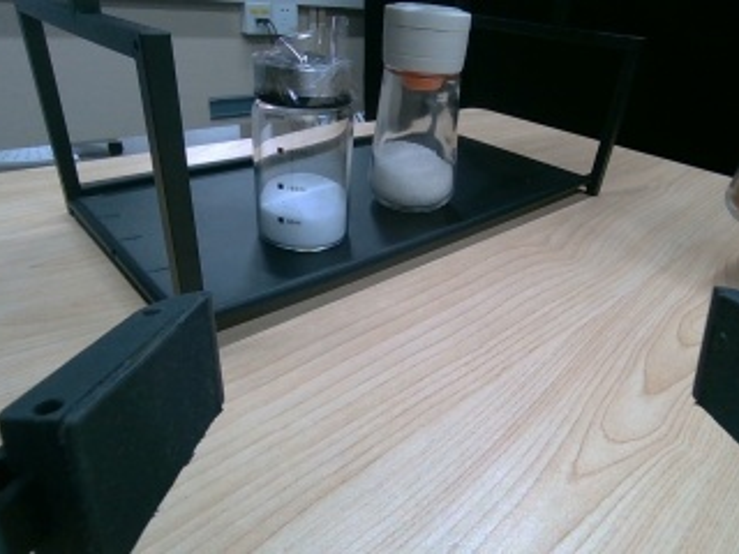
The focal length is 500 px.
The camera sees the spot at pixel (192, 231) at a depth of 26.6 centimetres.
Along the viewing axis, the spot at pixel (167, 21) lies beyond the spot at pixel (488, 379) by 127.7 centimetres.
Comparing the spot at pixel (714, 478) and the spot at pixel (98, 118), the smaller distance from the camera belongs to the spot at pixel (714, 478).
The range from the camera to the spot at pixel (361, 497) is 21.3 centimetres.
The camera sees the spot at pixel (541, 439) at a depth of 24.1 centimetres.
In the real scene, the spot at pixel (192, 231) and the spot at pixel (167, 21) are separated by 157.8 centimetres, point to point.
